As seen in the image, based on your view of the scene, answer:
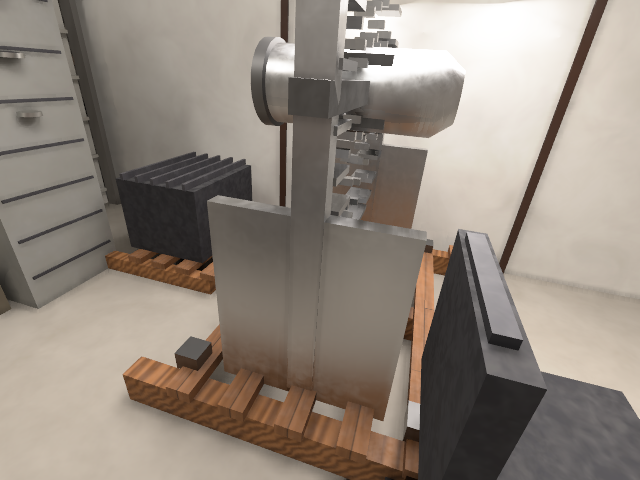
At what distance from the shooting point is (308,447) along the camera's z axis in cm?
113.8

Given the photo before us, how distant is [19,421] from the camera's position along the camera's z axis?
1.255 meters

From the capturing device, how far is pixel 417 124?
1.242 metres

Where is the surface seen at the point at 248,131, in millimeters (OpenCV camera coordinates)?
(-576, -874, 2604)

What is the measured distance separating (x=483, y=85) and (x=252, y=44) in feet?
5.232

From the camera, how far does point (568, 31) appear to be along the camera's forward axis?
180.2cm

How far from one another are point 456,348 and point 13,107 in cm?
211.4

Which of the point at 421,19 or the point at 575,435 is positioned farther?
the point at 421,19

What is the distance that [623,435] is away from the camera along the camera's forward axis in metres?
0.793

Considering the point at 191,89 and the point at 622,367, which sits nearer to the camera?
the point at 622,367

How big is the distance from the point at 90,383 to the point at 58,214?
991 millimetres

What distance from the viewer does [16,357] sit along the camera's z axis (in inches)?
59.75

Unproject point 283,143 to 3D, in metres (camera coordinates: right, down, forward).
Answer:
(-0.287, -0.758, 2.540)

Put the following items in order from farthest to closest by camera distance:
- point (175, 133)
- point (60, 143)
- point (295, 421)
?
1. point (175, 133)
2. point (60, 143)
3. point (295, 421)

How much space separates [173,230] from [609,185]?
2774mm

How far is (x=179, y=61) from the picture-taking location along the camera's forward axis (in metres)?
2.525

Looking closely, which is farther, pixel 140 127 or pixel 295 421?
pixel 140 127

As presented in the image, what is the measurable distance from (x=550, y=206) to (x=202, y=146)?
8.885 feet

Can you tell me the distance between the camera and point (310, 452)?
114.7 cm

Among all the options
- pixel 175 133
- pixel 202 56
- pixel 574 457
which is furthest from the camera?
pixel 175 133

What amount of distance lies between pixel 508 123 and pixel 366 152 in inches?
38.57

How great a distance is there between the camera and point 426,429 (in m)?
0.737

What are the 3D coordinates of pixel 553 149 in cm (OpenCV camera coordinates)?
(148.5, -57.6, 205.5)
